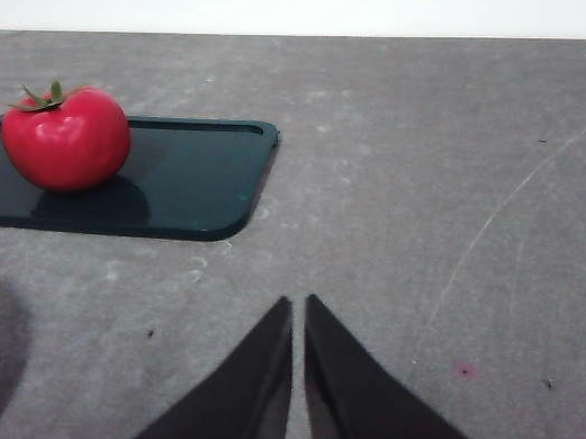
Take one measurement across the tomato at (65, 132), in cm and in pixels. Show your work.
Actual size ≈ 6.9 cm
Edges: (65, 93), (65, 190)
Size in pixels = 190 - 93 = 97 px
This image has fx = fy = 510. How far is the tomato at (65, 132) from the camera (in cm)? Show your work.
Depth = focal length × actual size / size in pixels = 510 × 6.9 / 97 = 36.3 cm
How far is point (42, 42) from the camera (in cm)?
70.7
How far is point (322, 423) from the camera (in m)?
0.10
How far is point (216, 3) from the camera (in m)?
0.69
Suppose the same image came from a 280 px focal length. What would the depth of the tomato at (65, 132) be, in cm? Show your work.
Depth = focal length × actual size / size in pixels = 280 × 6.9 / 97 = 19.9 cm
